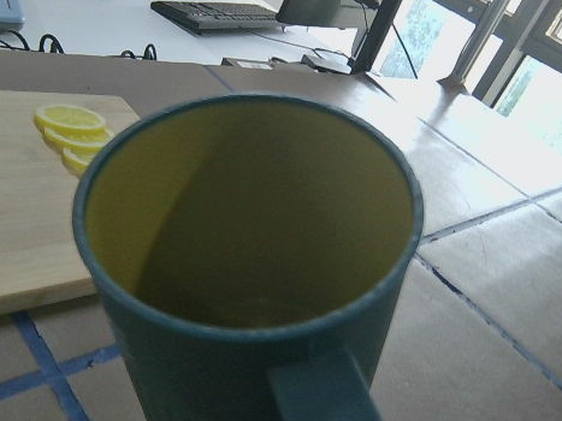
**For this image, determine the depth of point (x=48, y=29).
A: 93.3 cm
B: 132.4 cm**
A

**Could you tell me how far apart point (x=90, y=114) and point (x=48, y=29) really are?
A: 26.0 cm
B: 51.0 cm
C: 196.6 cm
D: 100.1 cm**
B

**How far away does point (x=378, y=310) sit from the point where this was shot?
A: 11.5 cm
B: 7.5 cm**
A

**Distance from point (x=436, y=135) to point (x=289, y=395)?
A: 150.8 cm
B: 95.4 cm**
B

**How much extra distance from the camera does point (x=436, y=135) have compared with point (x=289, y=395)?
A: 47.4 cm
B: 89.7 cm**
B

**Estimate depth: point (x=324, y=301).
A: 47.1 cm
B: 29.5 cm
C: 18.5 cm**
C

